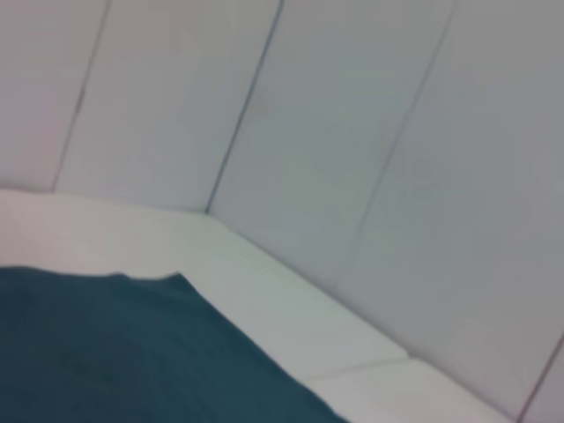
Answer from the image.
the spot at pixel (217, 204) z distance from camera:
1.239 m
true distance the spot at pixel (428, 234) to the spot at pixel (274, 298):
0.287 m
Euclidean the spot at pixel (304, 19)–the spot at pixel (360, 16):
0.130 m
